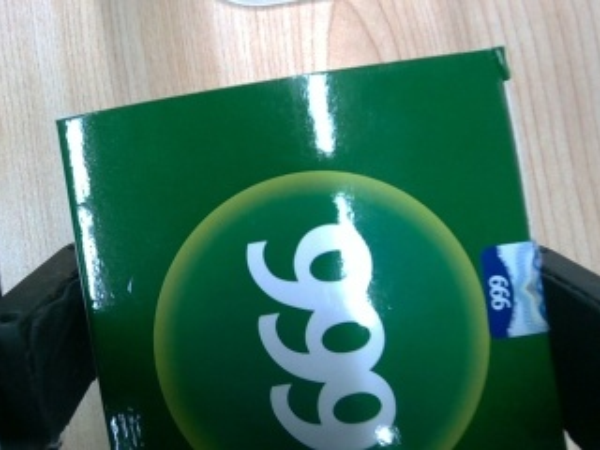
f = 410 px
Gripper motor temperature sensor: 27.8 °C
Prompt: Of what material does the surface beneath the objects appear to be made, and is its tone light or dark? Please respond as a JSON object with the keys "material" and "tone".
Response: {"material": "wood", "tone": "light"}

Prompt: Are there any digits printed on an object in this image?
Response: Yes, there are digits printed on an object in this image.

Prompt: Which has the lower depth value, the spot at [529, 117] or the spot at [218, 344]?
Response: The spot at [218, 344].

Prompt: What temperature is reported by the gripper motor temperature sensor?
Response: The gripper motor temperature sensor reports 27.8 °C.

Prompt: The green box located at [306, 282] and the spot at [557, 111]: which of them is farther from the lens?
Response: The spot at [557, 111].

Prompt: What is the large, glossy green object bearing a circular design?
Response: A cardboard box

